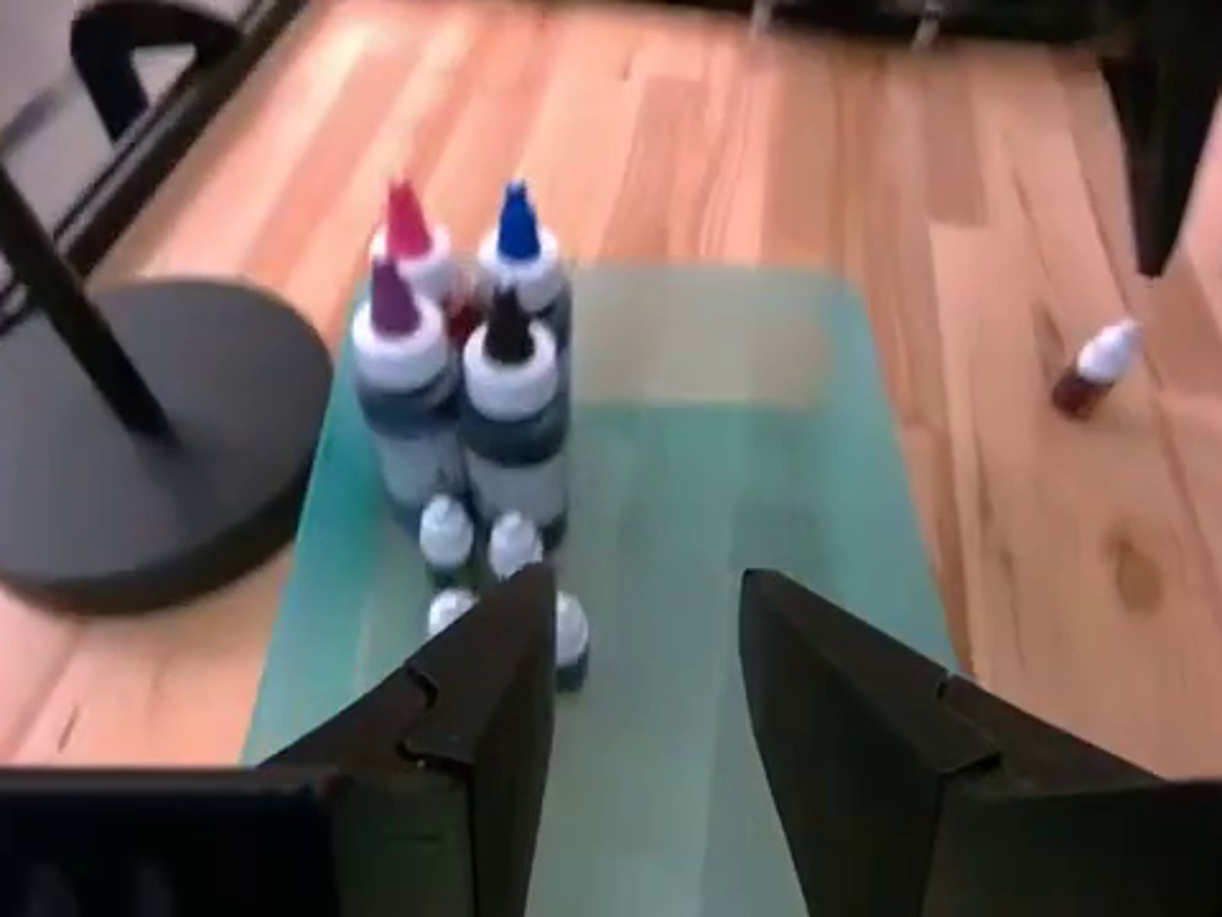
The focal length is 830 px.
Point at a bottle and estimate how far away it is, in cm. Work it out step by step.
Position in the image: (1101, 365)
Opposite edges: (1062, 409), (1134, 324)
Apparent size = √((1134 − 1062)² + (409 − 324)²) = 111 px
Real size ≈ 4.4 cm
Distance from the camera = focal length × real size / apparent size = 830 × 4.4 / 111 = 32.9 cm
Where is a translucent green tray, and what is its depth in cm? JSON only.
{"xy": [739, 472], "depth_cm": 33.8}
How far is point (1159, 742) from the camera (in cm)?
27.3
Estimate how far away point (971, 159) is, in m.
0.47
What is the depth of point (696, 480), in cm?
33.5
